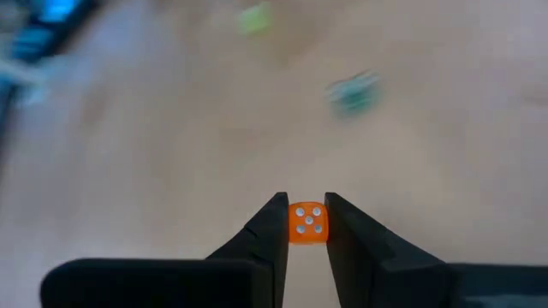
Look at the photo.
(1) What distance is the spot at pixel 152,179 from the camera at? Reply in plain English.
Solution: Roughly 21.6 centimeters.
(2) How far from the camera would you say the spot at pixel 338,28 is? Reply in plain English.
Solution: Roughly 19.0 centimeters.
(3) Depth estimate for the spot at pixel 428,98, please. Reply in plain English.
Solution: About 13.9 centimeters.
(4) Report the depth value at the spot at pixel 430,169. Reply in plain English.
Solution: Around 12.5 centimeters.
